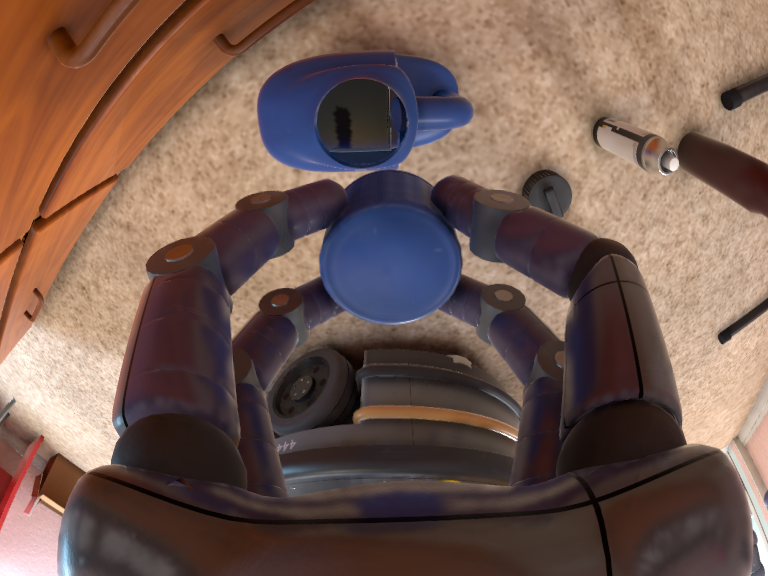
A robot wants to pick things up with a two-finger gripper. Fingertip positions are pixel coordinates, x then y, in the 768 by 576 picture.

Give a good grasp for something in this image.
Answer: [[655, 125], [656, 183]]

